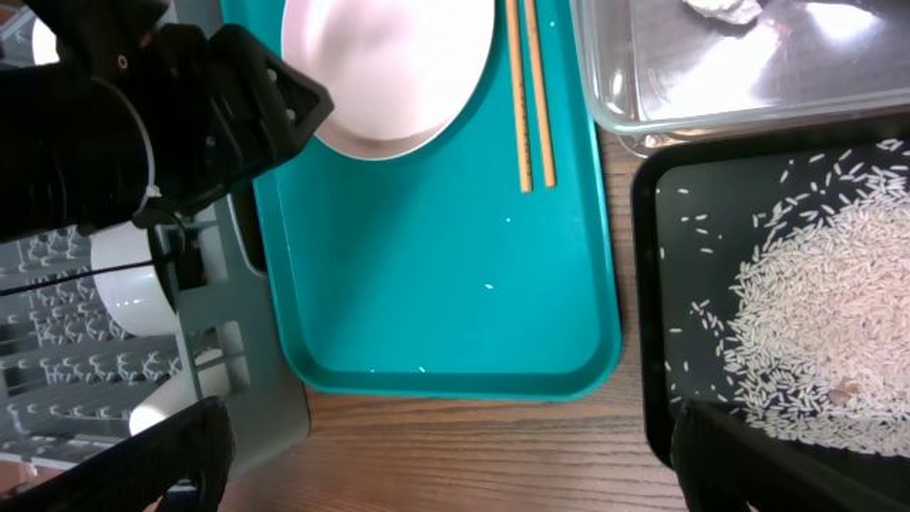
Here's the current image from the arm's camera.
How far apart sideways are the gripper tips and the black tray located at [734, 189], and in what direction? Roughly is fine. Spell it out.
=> sixteen centimetres to the right
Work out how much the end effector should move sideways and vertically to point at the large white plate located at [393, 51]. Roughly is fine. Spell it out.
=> five centimetres to the left, seven centimetres up
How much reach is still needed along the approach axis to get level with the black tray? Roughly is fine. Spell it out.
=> eighteen centimetres
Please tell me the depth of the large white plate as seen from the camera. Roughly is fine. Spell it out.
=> thirty-five centimetres
